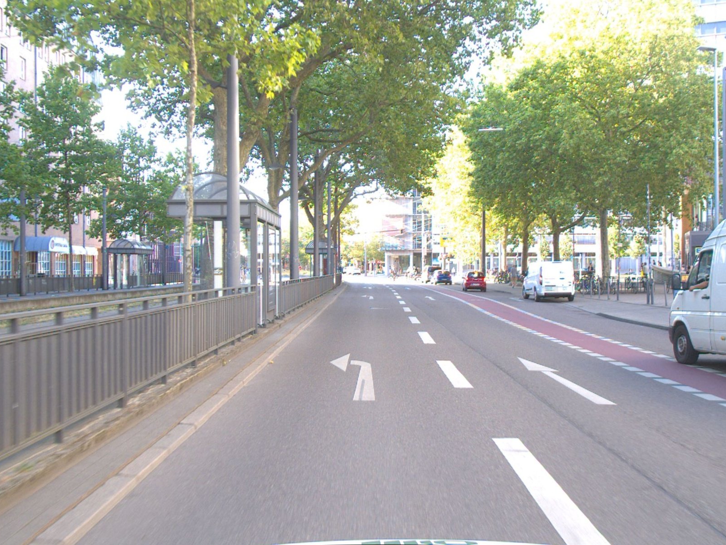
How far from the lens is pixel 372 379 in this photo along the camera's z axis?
10652 millimetres

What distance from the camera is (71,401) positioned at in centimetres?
563

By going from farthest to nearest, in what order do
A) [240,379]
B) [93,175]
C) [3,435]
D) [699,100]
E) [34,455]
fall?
[93,175] → [699,100] → [240,379] → [34,455] → [3,435]

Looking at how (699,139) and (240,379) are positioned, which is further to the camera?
(699,139)

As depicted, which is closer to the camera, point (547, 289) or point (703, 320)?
point (703, 320)

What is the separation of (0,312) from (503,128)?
2838 centimetres

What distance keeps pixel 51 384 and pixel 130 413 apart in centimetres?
175

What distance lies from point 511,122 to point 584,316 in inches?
691

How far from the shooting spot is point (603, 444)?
22.0 feet

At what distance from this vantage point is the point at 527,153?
50178 mm

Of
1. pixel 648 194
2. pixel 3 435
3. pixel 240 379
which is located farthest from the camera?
pixel 648 194

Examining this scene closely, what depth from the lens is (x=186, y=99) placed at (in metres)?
13.2

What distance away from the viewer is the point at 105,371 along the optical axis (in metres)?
6.27

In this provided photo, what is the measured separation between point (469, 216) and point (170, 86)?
223 feet

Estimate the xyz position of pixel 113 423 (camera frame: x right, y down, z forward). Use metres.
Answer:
(-2.20, 1.27, 6.52)

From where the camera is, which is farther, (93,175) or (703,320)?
(93,175)

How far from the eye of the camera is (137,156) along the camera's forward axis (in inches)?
2046

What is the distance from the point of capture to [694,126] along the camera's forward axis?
38.4 metres

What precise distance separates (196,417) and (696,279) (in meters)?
9.13

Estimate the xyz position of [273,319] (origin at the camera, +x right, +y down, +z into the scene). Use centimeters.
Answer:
(-212, 107, 1743)

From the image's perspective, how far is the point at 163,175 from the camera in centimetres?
5457

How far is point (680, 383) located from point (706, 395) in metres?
1.08

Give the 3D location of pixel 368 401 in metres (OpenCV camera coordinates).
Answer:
(0.07, 1.48, 8.83)
